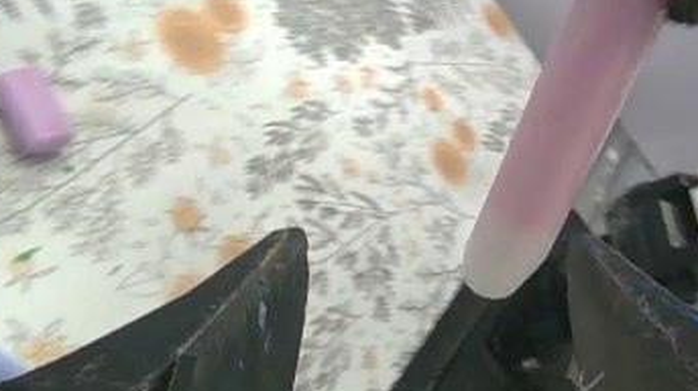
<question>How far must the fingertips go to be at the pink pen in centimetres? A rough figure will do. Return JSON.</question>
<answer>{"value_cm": 5}</answer>
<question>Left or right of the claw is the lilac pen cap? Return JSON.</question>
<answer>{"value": "left"}</answer>
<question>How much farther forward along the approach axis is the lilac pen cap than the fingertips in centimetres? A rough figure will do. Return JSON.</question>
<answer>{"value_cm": 17}</answer>
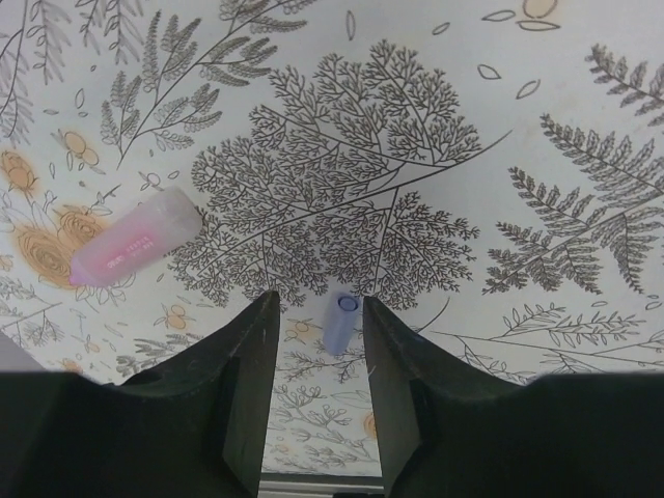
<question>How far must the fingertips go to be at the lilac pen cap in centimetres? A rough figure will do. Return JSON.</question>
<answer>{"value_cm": 4}</answer>
